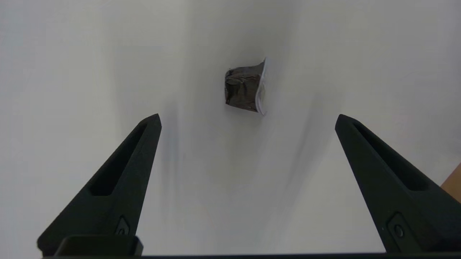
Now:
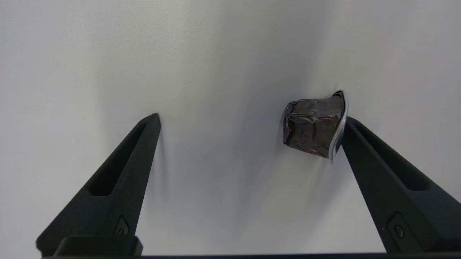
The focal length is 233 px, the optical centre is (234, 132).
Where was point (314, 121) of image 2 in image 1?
[243, 81]
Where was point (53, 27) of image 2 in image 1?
[27, 13]
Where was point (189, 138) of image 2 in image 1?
[151, 105]
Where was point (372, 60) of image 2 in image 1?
[288, 33]
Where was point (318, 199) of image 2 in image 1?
[266, 156]
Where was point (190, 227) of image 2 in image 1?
[161, 188]
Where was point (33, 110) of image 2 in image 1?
[15, 86]
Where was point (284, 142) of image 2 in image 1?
[226, 102]
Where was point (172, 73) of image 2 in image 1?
[130, 50]
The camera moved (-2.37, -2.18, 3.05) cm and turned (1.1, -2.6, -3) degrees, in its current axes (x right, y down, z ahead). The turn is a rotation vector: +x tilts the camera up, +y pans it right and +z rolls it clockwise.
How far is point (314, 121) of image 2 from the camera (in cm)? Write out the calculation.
In image 1: (243, 81)
Lens distortion: small
Corrected for the turn = (243, 81) rotated by (-1.1, 2.6, 3) degrees = (256, 86)
Shift in x = 256 - 314 = -58 px
Pixels from centre = 256 - 234 = 22 px
Depth = (focal length * move right - pixels from centre * move ahead) / shift = (233 * (-2.37) - 22 * 3.05) / (-58) = (-552.21 - 67.1) / (-58) = -619.31 / (-58) = 10.7 cm
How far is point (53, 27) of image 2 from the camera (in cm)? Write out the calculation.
In image 1: (27, 13)
Lens distortion: small
Corrected for the turn = (27, 13) rotated by (-1.1, 2.6, 3) degrees = (53, 13)
Shift in y = 13 - 27 = -14 px
Pixels from centre = 13 - 132 = -119 px
Depth = (focal length * move down - pixels from centre * move ahead) / shift = (233 * (-2.18) - (-119) * 3.05) / (-14) = (-507.94 - (-362.95)) / (-14) = -144.99 / (-14) = 10.4 cm
